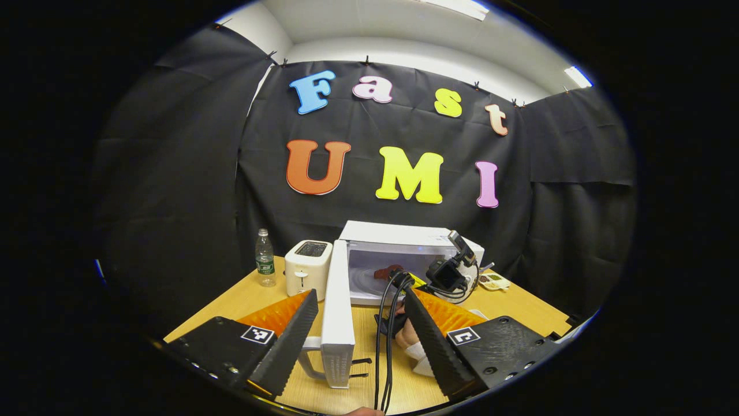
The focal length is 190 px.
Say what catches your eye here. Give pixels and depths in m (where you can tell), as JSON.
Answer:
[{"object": "water bottle", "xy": [265, 266]}, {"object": "white toaster", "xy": [306, 267], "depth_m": 0.447}, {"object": "small dish", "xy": [491, 281], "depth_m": 0.607}, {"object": "food", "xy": [387, 270]}, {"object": "white microwave oven", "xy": [404, 240], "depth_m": 0.469}, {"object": "table", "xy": [260, 294], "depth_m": 0.440}]

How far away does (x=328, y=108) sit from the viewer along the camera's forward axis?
794mm

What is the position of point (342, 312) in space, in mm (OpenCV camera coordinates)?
(-24, 117, 159)

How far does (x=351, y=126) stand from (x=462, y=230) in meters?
0.822

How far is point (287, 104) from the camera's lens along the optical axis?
2.449ft

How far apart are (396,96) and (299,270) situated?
1.031m

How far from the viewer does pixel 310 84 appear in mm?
752

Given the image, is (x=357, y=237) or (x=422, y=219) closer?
(x=357, y=237)

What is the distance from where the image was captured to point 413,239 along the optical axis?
0.483 metres

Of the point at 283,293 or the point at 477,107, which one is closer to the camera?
the point at 283,293

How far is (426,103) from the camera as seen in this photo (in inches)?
33.06

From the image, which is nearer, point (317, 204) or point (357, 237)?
point (357, 237)

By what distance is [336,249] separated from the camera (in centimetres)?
37.8

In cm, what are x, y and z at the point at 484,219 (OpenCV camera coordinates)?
(64.6, 5.5, 87.1)

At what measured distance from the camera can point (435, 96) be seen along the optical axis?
835mm

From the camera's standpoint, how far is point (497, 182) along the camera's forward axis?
0.863 m

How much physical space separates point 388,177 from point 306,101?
0.628 metres

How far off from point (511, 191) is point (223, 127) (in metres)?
1.566
